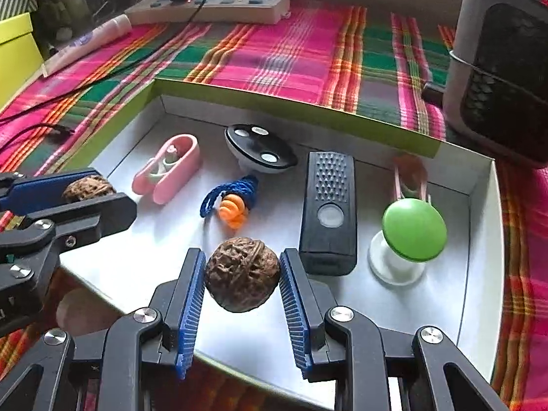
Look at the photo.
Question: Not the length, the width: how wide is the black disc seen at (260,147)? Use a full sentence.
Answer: The span of the black disc seen at (260,147) from edge to edge is 0.040 meters.

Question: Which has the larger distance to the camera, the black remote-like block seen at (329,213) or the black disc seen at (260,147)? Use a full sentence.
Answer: When the black remote-like block seen at (329,213) and the black disc seen at (260,147) are compared by camera distance, the farther is the black disc.

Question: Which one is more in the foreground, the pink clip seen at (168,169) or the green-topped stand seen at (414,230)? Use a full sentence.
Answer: Of the pink clip seen at (168,169) and the green-topped stand seen at (414,230), the camera is closer to the green-topped stand.

